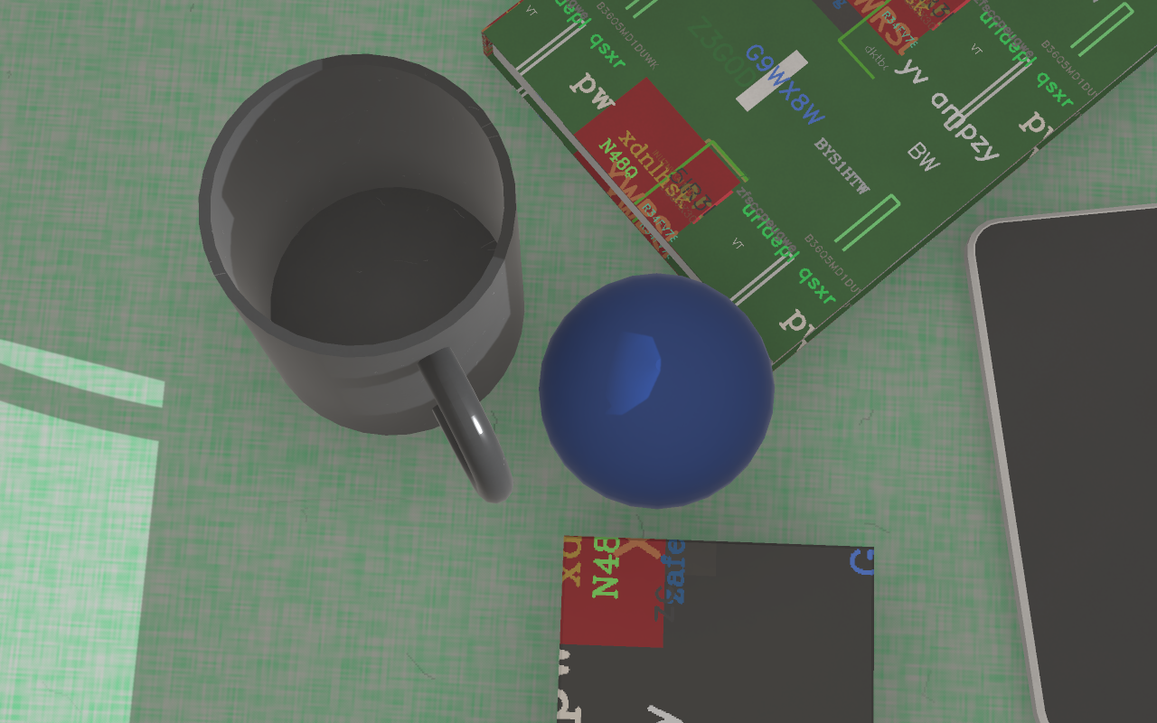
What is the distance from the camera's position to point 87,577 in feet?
1.840

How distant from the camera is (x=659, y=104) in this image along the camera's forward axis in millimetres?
574

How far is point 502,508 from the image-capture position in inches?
22.29

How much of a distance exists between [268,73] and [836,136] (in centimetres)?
17.8

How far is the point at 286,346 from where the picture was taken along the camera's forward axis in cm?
47.6

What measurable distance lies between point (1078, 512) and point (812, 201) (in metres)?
0.121

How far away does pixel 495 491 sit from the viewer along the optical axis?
0.500 metres

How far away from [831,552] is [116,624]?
209mm

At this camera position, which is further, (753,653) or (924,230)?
(924,230)

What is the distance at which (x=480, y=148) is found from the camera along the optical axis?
0.503m

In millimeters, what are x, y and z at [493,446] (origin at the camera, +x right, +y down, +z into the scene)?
(-22, 22, 486)

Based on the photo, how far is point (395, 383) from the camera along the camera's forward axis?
0.503 metres

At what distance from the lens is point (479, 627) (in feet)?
1.832

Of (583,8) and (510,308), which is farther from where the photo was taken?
(583,8)

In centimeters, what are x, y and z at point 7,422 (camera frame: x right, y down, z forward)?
(-17.1, 1.8, 57.1)

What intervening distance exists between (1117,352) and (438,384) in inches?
8.49

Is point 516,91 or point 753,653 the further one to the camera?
point 516,91
